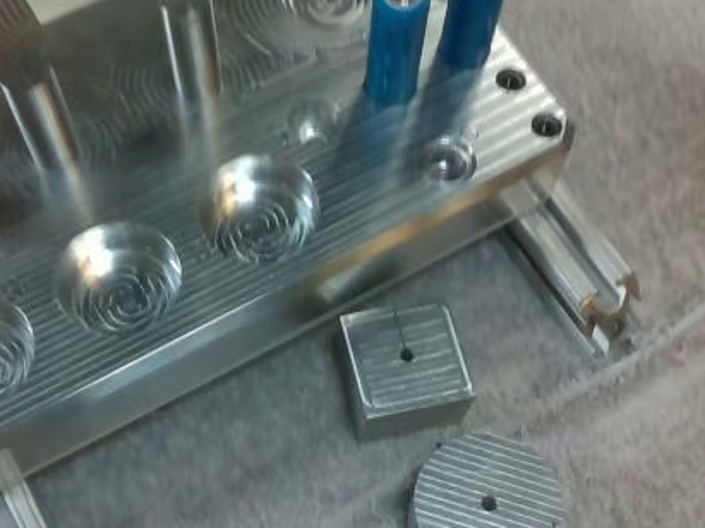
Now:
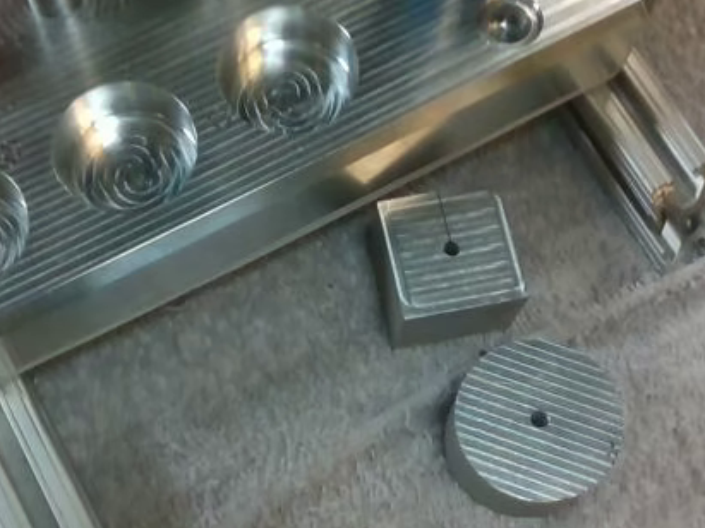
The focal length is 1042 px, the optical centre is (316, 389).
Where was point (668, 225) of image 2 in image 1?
[597, 328]
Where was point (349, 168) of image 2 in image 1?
[314, 289]
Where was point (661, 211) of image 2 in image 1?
[589, 317]
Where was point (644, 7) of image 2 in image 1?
[563, 148]
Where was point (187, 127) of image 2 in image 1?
[172, 259]
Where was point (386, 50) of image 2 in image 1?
[344, 189]
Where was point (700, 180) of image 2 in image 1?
[622, 290]
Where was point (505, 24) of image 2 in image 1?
[444, 165]
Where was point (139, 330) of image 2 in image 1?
[131, 434]
